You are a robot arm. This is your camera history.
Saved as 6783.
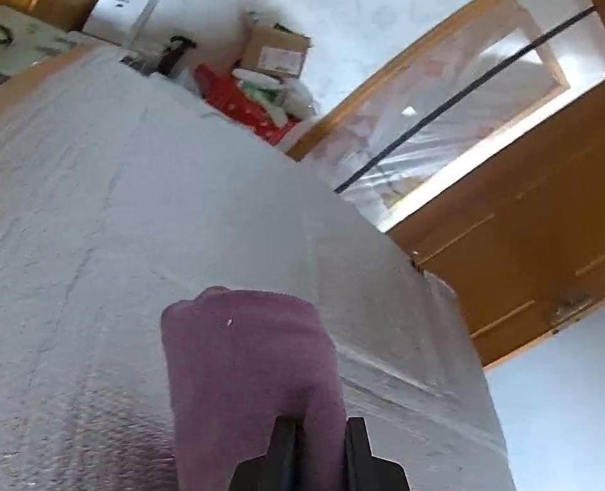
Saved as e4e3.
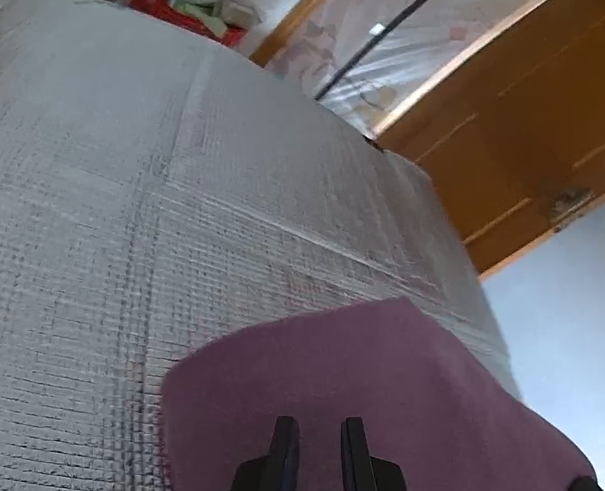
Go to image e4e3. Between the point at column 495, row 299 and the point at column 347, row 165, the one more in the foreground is the point at column 347, row 165.
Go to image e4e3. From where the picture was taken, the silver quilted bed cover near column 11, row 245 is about 164 mm away.
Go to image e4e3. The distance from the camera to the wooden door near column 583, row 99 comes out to 1087 mm.
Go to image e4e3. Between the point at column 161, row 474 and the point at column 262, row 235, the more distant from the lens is the point at column 262, row 235.
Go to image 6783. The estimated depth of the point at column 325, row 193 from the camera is 633 mm.
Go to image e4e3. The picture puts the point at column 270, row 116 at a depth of 438 mm.
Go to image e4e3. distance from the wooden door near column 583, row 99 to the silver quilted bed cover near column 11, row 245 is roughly 1572 mm
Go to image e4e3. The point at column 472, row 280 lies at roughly 555 mm from the camera.
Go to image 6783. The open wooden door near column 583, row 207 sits 1291 mm from the camera.
